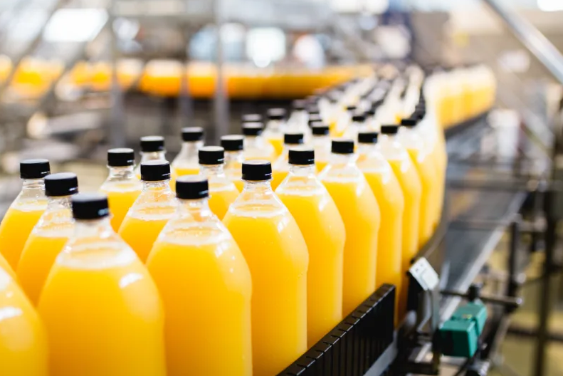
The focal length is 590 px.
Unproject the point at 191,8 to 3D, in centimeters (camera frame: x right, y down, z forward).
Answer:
(-41, -81, 264)

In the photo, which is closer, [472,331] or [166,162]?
[166,162]

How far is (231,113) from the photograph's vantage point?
3.22m

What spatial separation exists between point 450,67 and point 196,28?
1464 millimetres

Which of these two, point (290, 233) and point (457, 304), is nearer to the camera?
point (290, 233)

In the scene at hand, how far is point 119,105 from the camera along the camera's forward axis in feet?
8.84

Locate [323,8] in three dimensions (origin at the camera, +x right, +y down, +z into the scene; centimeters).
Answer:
(30, -127, 415)

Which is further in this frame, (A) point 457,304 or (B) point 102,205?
(A) point 457,304

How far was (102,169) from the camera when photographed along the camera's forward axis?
17.6ft

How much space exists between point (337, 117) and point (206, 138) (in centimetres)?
153

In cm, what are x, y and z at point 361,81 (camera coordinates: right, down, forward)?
(35, -46, 253)

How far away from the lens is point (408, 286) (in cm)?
109

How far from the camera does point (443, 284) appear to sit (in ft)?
4.80

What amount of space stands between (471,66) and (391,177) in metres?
2.85

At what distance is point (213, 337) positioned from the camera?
0.66 m

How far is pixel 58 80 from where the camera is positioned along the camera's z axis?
2592 millimetres

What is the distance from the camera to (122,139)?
9.31 ft

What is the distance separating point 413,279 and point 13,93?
3.71 meters

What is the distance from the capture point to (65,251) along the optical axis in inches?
24.1

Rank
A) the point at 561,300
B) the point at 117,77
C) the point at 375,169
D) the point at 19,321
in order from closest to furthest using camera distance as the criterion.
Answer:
the point at 19,321
the point at 375,169
the point at 117,77
the point at 561,300

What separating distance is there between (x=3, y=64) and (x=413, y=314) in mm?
4959

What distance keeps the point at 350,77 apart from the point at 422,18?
1368 millimetres

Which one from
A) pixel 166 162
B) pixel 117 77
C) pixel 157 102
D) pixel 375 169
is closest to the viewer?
pixel 166 162
